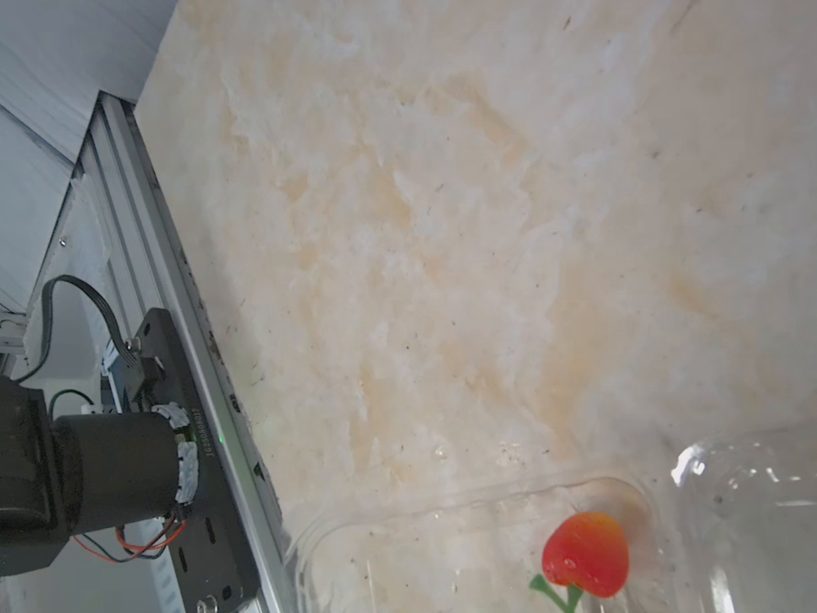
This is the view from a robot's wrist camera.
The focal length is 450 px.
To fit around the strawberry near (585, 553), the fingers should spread 24 millimeters.
